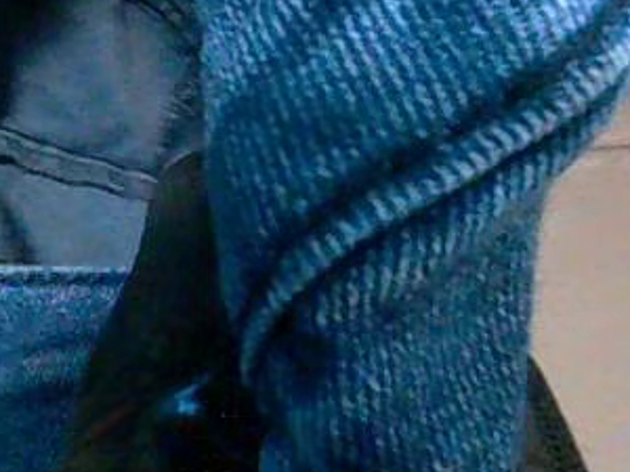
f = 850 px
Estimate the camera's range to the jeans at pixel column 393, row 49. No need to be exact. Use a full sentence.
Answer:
The distance between the lens and the jeans at pixel column 393, row 49 is 5 cm.
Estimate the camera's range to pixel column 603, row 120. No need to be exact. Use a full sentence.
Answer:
The distance between the lens and pixel column 603, row 120 is 6 cm.
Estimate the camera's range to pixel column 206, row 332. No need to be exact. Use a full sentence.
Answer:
The distance between the lens and pixel column 206, row 332 is 6 cm.
